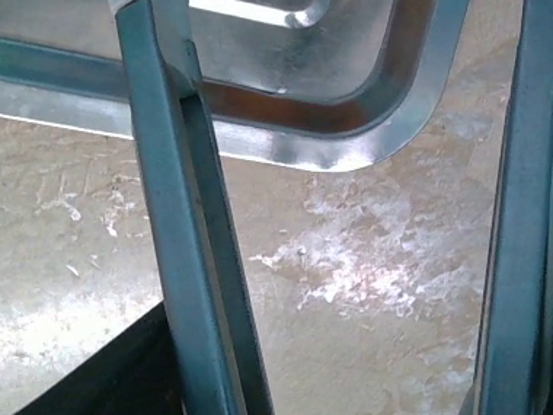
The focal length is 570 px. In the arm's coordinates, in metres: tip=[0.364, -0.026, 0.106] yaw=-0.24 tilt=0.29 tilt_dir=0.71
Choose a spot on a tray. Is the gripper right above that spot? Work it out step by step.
Tray: pixel (326, 124)
Where the gripper would land: (317, 162)
Offset right in the image: about 0.003 m
Offset up in the image: about 0.011 m
Image right, in the arm's axes = (cos(yaw), sin(yaw)) = (cos(-0.24), sin(-0.24)) = (0.971, -0.238)
Image up, in the arm's axes = (-sin(yaw), cos(yaw)) = (0.238, 0.971)
Move = offset right * image right + offset up * image up = 0.003 * (0.971, -0.238) + 0.011 * (0.238, 0.971) = (0.006, 0.010) m
Target = tip + move = (0.364, -0.026) + (0.006, 0.010) = (0.370, -0.016) m
Distance to move = sqrt(0.006^2 + 0.010^2) = 0.012 m
Lined up (within 0.02 m)? 0.012 < 0.02, so yes
